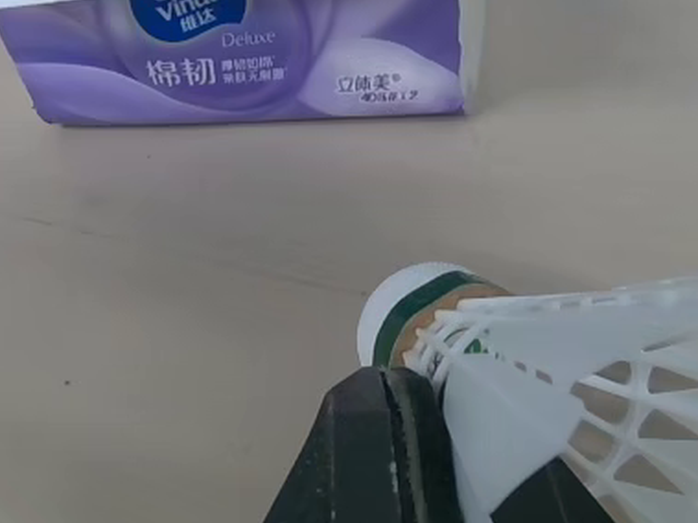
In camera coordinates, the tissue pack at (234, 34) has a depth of 18.7 centimeters.
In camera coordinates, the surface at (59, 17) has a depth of 18.4 centimeters.
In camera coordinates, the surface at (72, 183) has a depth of 19.5 centimeters.
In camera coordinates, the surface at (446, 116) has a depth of 19.4 centimeters.
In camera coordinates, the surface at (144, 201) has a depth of 18.4 centimeters.
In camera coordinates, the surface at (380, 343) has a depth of 10.9 centimeters.
